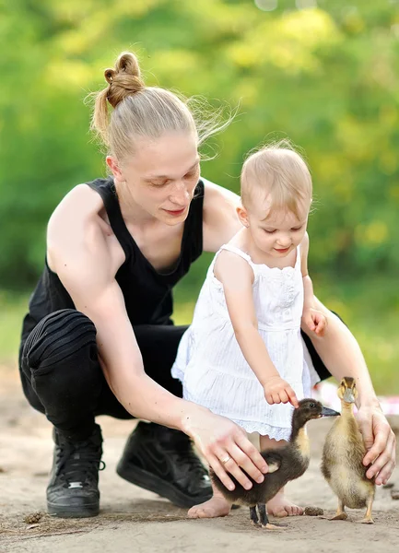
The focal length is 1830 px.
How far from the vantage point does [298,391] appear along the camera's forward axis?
6.30 meters

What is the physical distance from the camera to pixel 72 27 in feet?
90.5

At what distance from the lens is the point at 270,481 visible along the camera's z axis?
5676 millimetres

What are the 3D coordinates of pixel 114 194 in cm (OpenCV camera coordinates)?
(-33, -32, 714)

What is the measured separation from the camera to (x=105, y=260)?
6809 millimetres

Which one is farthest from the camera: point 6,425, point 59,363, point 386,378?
point 386,378

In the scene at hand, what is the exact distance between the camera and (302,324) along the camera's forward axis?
6.72 metres

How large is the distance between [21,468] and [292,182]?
12.0ft

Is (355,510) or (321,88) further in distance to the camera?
(321,88)

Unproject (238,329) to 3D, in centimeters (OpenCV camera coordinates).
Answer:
(12, 17, 578)

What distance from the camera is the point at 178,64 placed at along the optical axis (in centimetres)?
2300

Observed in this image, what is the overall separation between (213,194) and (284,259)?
1.29 meters

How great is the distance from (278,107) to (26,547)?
17.6 meters

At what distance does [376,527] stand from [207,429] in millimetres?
597

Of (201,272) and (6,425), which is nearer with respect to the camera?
(6,425)

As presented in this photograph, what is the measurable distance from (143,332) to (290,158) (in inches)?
79.4

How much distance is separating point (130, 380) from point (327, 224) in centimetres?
2066

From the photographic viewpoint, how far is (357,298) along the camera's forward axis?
2597 centimetres

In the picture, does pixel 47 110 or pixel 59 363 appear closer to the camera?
pixel 59 363

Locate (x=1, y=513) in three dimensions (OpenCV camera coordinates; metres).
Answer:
(-0.75, 0.90, 6.91)

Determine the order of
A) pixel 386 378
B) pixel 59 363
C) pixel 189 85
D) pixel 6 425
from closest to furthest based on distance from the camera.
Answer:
1. pixel 59 363
2. pixel 6 425
3. pixel 386 378
4. pixel 189 85

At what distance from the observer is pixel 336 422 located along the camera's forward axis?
18.4 ft

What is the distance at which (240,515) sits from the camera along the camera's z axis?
641cm
